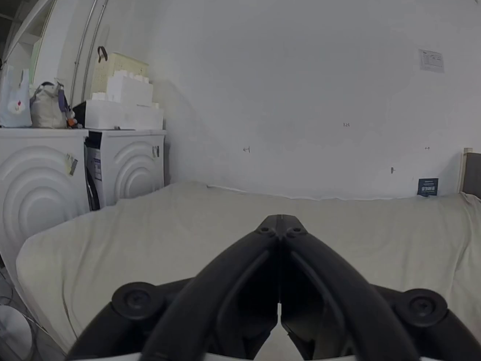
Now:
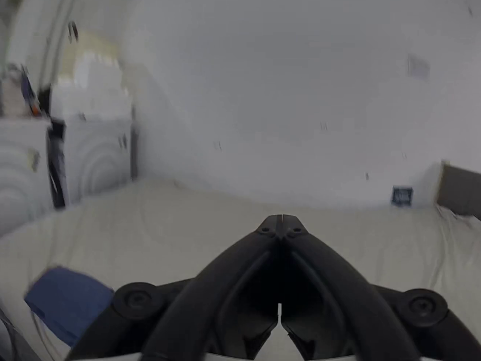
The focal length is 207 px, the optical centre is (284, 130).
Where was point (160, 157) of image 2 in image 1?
[192, 164]
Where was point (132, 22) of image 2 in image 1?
[156, 42]
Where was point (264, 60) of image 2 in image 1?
[285, 67]
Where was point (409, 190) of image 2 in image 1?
[435, 180]
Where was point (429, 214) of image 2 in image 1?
[455, 200]
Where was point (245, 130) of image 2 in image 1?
[271, 133]
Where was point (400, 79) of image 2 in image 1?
[414, 73]
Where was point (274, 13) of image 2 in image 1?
[289, 22]
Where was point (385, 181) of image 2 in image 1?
[410, 173]
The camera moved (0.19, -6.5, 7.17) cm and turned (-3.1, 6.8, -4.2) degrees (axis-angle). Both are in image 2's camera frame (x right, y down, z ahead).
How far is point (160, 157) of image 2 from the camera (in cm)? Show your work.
Match in image 1: (192, 164)
Lens distortion: too large to triangulate
Depth ≈ 125.0 cm
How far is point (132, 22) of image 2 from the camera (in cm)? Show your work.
Match in image 1: (156, 42)
Lens distortion: too large to triangulate
Depth ≈ 121.9 cm
